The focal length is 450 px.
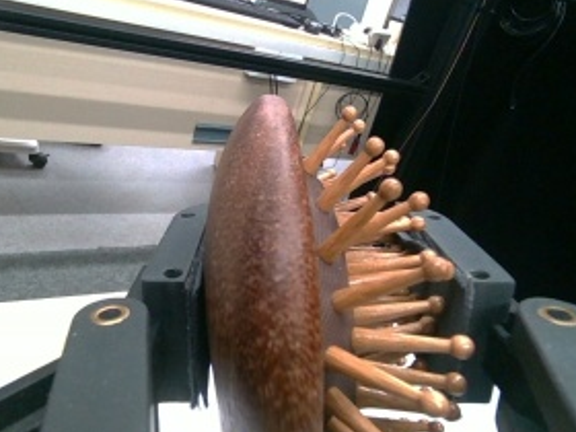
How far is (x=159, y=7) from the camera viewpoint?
1.131 metres

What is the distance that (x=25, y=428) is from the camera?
0.201ft

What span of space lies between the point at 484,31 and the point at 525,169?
1.295 ft

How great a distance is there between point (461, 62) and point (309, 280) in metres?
1.332

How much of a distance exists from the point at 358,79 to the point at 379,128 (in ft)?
0.757

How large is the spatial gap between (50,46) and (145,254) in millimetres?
663

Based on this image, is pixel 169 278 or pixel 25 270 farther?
pixel 25 270

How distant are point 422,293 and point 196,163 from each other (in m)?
2.072

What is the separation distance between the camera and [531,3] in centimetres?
118.1

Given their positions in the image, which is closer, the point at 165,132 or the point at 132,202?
the point at 165,132

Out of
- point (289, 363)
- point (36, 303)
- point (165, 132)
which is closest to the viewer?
point (289, 363)

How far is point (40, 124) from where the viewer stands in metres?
1.183

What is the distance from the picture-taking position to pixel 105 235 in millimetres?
1449

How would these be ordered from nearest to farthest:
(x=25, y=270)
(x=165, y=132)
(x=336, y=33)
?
1. (x=25, y=270)
2. (x=165, y=132)
3. (x=336, y=33)

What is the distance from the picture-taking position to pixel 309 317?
6.6cm

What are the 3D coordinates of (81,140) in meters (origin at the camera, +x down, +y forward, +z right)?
(-0.218, 1.261, -0.601)

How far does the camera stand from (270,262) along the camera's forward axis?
0.223 ft

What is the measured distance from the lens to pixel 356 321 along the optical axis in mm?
87

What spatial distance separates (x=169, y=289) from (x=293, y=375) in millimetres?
27

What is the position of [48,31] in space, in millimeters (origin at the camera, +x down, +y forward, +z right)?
(-340, 794, -443)

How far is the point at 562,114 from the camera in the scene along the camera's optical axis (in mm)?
1194

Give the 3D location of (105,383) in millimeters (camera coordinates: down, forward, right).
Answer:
(22, 56, -23)

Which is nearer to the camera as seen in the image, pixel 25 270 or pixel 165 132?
pixel 25 270
